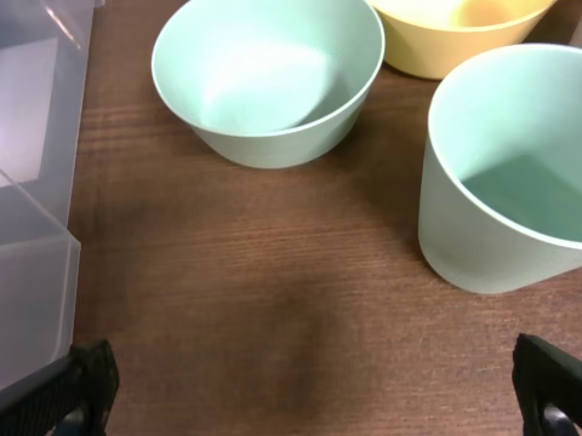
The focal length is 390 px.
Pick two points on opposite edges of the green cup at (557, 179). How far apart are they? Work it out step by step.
True span ≈ 7.8 cm
Opposite edges: (557, 45), (557, 274)
Apparent span = 274 − 45 = 229 px
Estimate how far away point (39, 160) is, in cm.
21.6
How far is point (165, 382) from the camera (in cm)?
17.6
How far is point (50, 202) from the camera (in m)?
0.214
